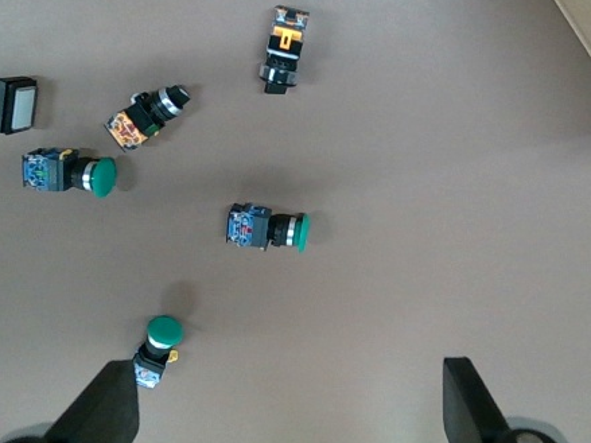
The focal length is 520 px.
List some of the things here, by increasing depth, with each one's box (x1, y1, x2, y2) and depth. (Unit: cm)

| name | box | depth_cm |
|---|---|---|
| small robot toy | [260, 5, 308, 94] | 45.4 |
| small robot toy | [105, 85, 191, 151] | 47.0 |
| small robot toy | [22, 148, 117, 198] | 48.5 |
| small robot toy | [226, 203, 310, 252] | 50.2 |
| small robot toy | [133, 315, 183, 388] | 54.7 |

